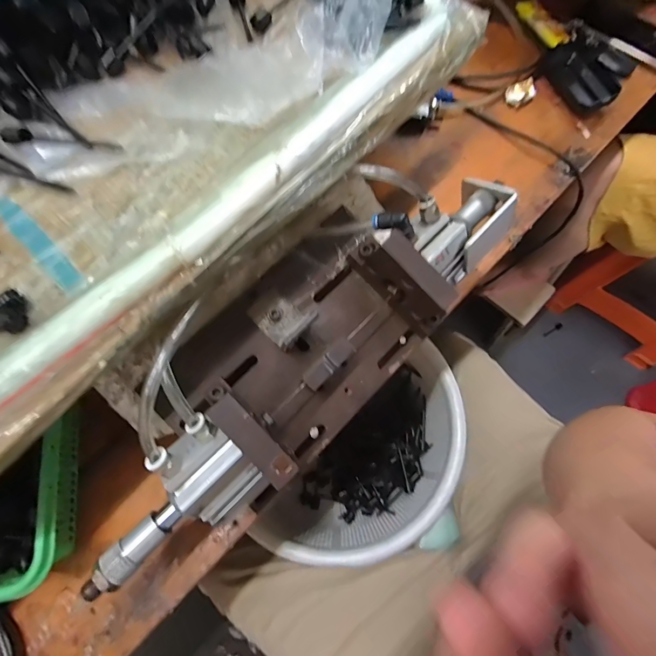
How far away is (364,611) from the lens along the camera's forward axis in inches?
17.47

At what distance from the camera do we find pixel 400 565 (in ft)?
1.545

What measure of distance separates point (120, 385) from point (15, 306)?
105 mm

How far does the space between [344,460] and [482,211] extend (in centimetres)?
41.0

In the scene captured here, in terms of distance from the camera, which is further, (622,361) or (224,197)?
(622,361)

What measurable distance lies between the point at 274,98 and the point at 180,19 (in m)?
0.149

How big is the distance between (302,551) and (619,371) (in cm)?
113.1

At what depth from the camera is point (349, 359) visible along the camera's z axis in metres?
0.333

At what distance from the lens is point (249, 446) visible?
24.0cm

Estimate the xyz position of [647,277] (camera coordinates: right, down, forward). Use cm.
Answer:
(99.2, -15.7, 113.9)

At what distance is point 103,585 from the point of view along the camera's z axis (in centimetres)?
24.0

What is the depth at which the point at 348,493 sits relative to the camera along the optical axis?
0.563m

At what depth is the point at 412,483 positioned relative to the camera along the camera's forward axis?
1.802 ft

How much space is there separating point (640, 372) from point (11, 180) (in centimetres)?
143.0

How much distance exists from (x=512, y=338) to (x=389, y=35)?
1034 mm

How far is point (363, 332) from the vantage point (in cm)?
33.7

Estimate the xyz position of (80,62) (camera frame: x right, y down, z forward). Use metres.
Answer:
(-0.206, -0.221, 0.305)

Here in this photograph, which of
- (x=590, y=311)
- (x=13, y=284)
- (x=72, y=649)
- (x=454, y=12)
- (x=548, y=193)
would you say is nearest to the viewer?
(x=13, y=284)

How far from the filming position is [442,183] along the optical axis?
0.436 metres

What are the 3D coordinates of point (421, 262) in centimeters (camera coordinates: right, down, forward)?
(7.2, -5.0, 28.3)

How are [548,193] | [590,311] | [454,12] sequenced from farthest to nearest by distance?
1. [590,311]
2. [548,193]
3. [454,12]

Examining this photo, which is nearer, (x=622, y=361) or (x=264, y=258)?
(x=264, y=258)

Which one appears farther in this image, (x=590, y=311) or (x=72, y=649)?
(x=590, y=311)
